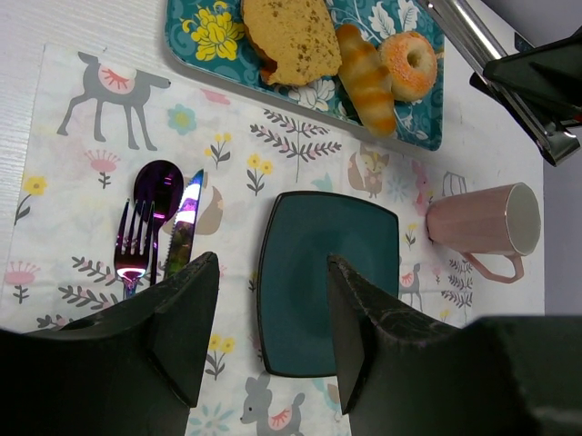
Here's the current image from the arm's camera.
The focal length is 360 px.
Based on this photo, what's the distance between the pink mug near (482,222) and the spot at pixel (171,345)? Estimated: 0.412 m.
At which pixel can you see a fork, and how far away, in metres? (135,245), 0.286 m
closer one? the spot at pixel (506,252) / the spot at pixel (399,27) The spot at pixel (506,252).
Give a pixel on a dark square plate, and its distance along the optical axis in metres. (298,272), 0.356 m
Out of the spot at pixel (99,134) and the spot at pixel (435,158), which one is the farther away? It would be the spot at pixel (435,158).
